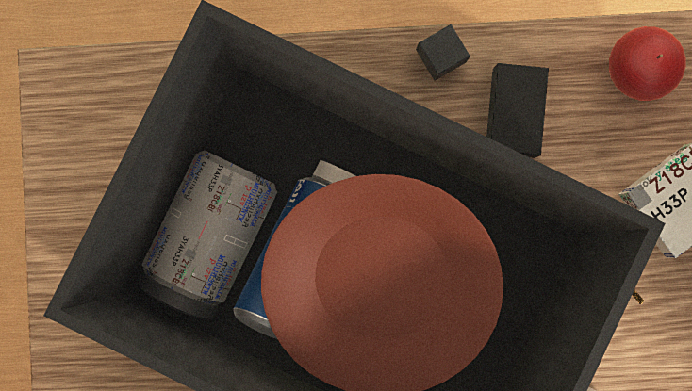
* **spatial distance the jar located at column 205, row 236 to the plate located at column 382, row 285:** 164 mm
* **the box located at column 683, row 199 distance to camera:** 915 mm
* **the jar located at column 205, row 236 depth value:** 854 mm
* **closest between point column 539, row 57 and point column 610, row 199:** point column 610, row 199
